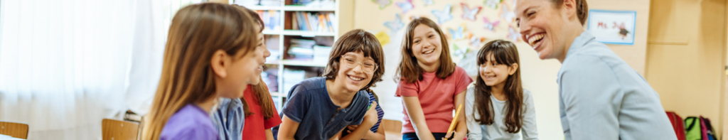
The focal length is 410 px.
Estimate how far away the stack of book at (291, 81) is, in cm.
349.6
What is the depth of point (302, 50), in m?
3.51
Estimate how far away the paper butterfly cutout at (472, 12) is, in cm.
343.6
